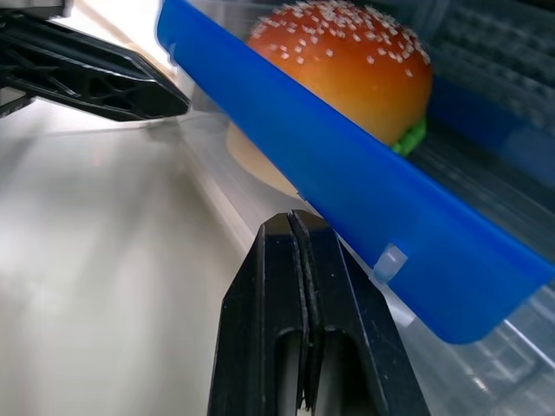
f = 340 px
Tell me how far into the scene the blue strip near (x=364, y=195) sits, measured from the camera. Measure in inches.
It's 3.0 in away.
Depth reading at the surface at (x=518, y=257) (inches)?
Roughly 2.5 in from the viewpoint.
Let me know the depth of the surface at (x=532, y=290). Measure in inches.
Roughly 2.4 in from the viewpoint.
